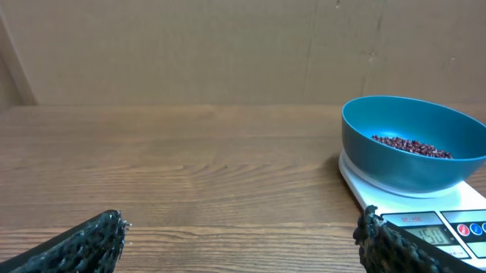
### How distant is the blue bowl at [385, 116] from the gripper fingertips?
It's 37.4 cm.

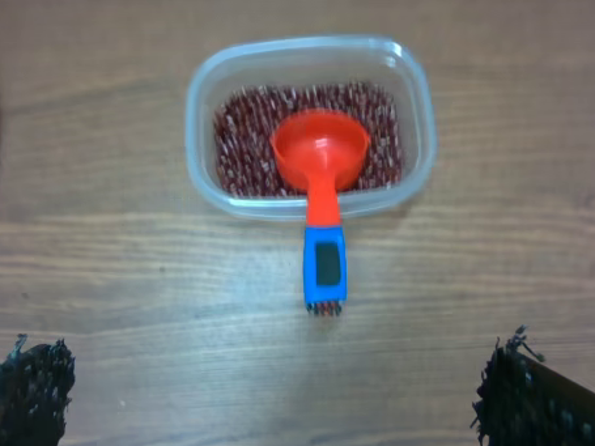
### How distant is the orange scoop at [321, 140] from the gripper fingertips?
It's 24.3 cm.

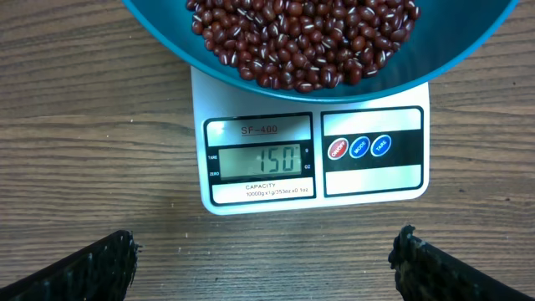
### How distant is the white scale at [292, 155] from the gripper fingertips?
It's 8.7 cm.

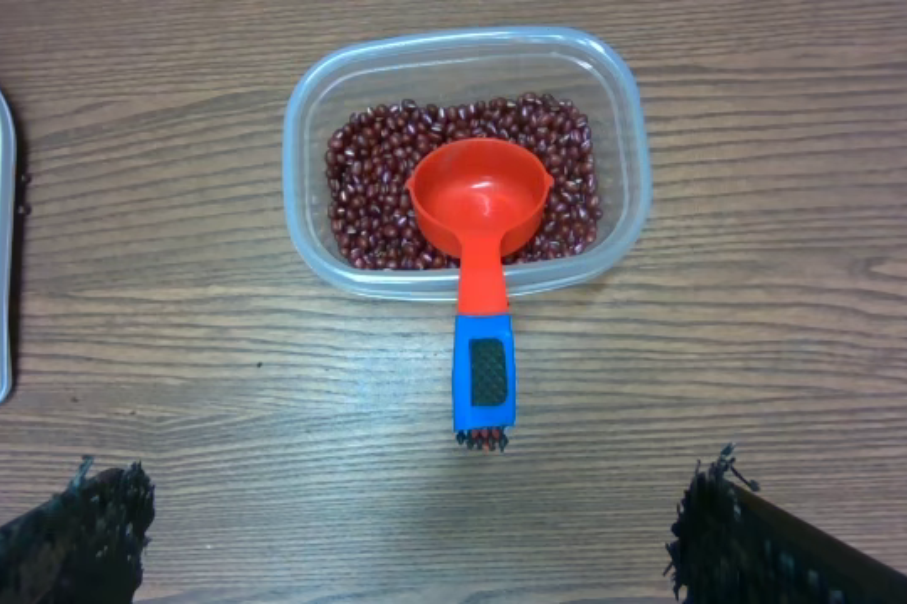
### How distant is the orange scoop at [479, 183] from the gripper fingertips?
It's 21.4 cm.

